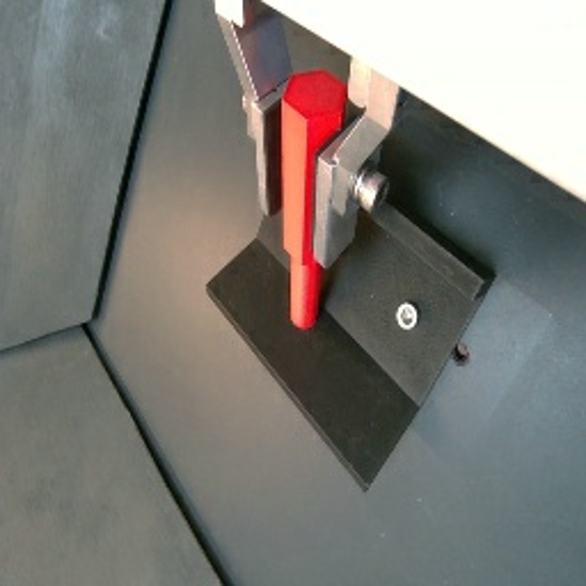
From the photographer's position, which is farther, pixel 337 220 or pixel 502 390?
pixel 502 390

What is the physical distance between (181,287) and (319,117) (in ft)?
0.64

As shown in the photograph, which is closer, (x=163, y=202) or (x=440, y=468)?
(x=440, y=468)

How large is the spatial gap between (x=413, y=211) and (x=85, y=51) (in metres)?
0.26

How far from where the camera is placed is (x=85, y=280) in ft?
1.09

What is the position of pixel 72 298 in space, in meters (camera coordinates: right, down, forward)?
(-0.204, 0.004, 0.337)

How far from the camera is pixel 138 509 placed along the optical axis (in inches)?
11.14

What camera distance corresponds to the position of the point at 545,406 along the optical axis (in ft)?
0.49

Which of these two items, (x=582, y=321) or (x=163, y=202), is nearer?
(x=582, y=321)

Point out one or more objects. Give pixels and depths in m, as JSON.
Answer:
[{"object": "fixture", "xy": [367, 344], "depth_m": 0.186}]

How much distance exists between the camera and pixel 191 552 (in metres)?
0.27

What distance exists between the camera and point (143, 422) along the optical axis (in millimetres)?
317

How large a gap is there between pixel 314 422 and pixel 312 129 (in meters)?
0.10

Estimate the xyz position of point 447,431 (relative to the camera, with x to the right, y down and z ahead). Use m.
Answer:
(0.078, 0.050, 0.172)

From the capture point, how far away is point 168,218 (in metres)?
0.28

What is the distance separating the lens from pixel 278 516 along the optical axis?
23.4 centimetres

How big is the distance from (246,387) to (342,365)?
0.09 metres

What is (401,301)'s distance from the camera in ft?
0.57
